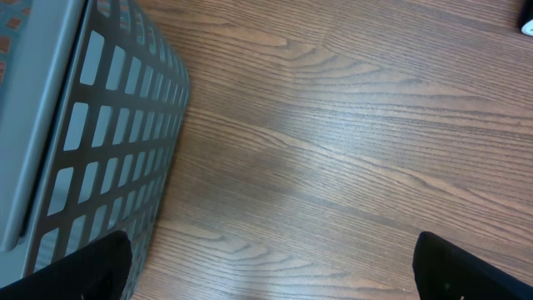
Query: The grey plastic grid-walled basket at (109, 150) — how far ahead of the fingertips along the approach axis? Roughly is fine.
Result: Roughly 9 cm ahead of the tips.
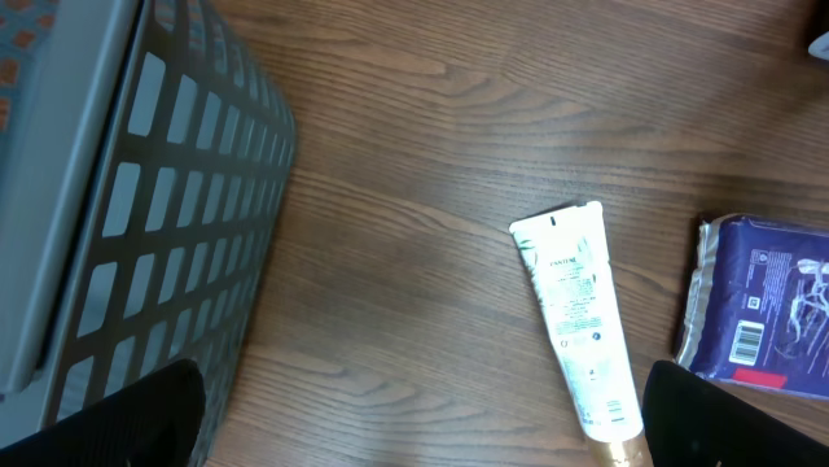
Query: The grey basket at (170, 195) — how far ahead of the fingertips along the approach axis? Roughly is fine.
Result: Roughly 9 cm ahead of the tips.
